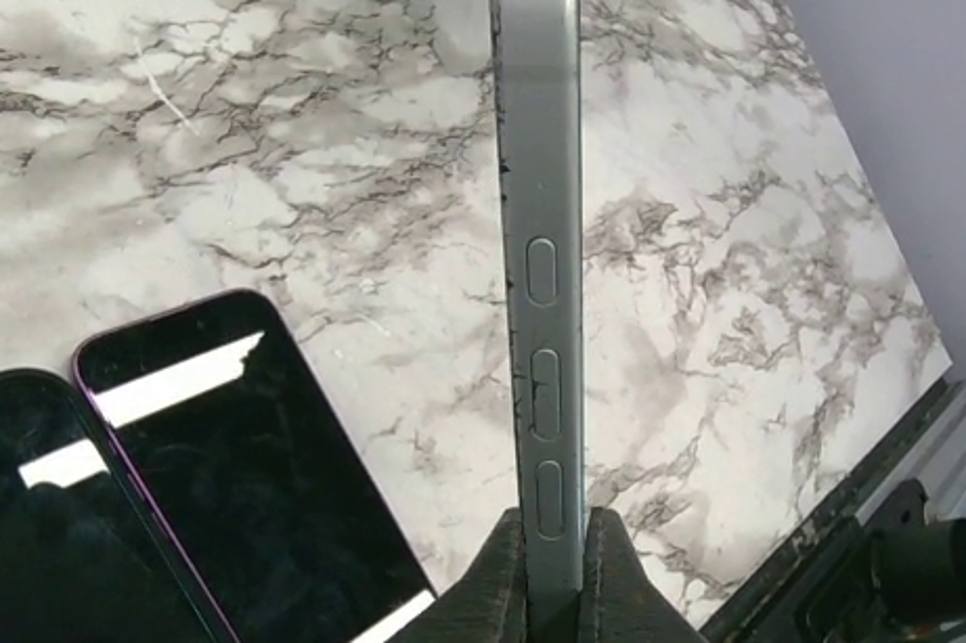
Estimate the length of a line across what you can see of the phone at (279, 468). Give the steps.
Real span ≈ 6.7 cm
Edge pixels: (170, 530), (342, 433)
Span in the image = √((342 − 170)² + (530 − 433)²) = 197 px
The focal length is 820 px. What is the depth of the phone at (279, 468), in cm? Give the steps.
Depth = focal length × real span ÷ span in the image = 820 × 6.7 ÷ 197 = 27.9 cm
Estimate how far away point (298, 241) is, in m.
0.323
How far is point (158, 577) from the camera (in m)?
0.247
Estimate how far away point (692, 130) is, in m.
0.545
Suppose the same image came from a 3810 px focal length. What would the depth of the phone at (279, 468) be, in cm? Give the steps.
Depth = focal length × real span ÷ span in the image = 3810 × 6.7 ÷ 197 = 129.6 cm
